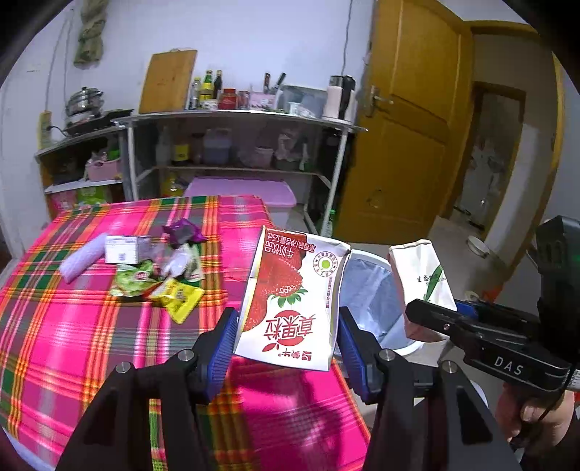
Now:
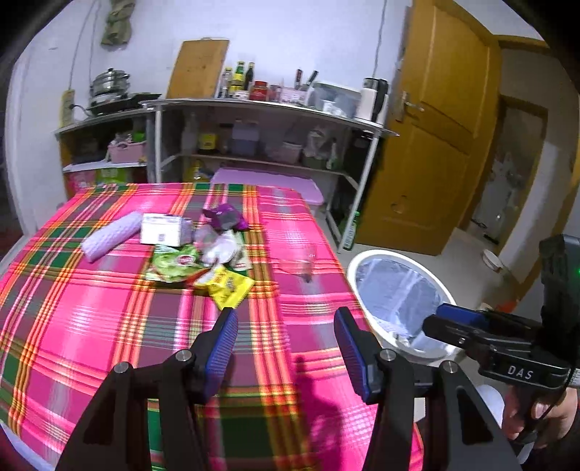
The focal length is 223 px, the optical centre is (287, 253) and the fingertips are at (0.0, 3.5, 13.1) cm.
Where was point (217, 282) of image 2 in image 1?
[168, 294]
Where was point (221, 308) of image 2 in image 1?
[173, 317]
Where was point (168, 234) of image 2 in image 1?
[127, 254]
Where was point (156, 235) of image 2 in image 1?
[117, 255]
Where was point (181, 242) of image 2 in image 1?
[139, 260]
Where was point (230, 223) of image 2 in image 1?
[185, 237]
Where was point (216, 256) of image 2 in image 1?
[169, 270]
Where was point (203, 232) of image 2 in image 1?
[159, 249]
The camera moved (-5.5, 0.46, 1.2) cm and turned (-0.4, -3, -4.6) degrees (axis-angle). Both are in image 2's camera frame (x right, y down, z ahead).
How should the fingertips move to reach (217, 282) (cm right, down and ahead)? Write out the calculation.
Same point in image 1: (168, 294)
Lens distortion: too large to triangulate
Depth ≈ 21.8 cm
Right of the camera ≈ -7.1 cm
Down from the camera ≈ 2.9 cm
Offset = (right, down, depth) - fingertips = (-7.1, 2.9, 21.8) - (0.0, 3.5, 13.1) = (-7.1, -0.6, 8.7) cm
Is that point where the fingertips would close? no
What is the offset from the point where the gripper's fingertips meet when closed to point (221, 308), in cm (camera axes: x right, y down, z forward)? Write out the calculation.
Same point in image 1: (173, 317)
Lens distortion: too large to triangulate
Depth ≈ 21.6 cm
Right of the camera ≈ -6.8 cm
Down from the camera ≈ 5.6 cm
Offset = (right, down, depth) - fingertips = (-6.8, 5.6, 21.6) - (0.0, 3.5, 13.1) = (-6.8, 2.1, 8.5) cm
Is that point where the fingertips would close? no
